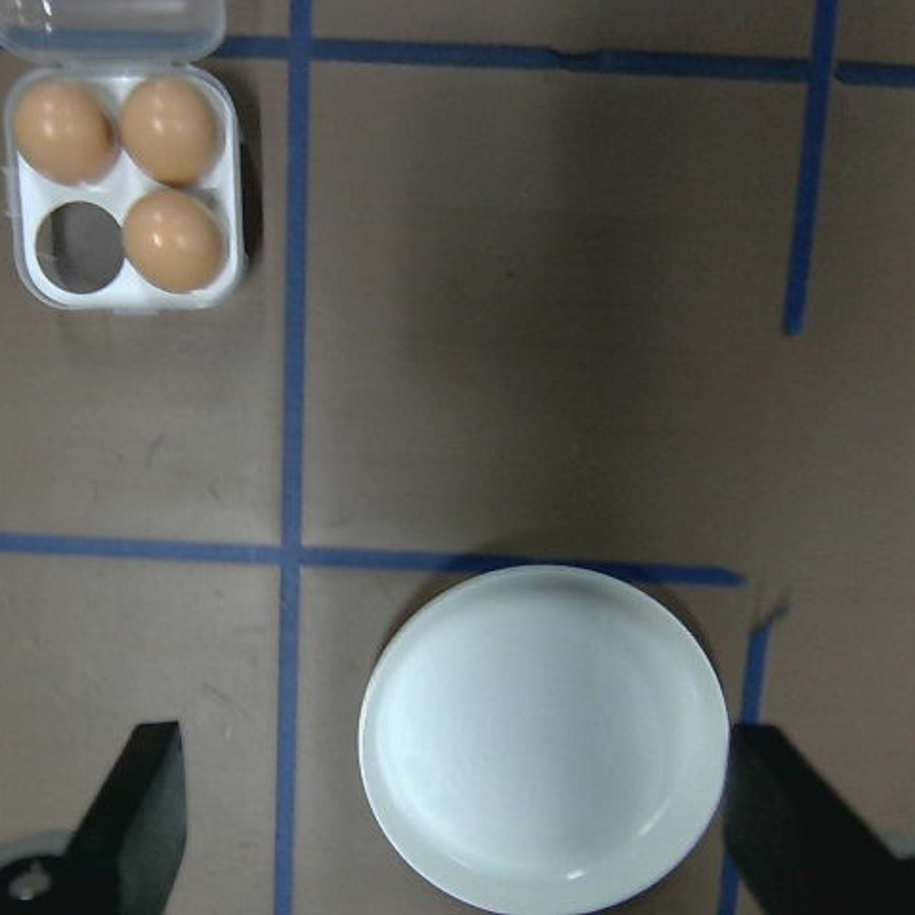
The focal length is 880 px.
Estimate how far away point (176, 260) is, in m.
0.375
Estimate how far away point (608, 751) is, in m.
0.457
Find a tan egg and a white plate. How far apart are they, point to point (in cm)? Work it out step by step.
Tan egg: pixel (172, 235), depth ~ 37.0 cm
White plate: pixel (541, 738), depth ~ 45.7 cm
Offset in the image plane ~ 29.4 cm
Depth offset = 45.7 - 37.0 = 8.7 cm
Straight-line distance = sqrt(offset in the image plane**2 + depth offset**2) = sqrt(29.4**2 + 8.7**2) = 30.7 cm
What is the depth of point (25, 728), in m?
0.469
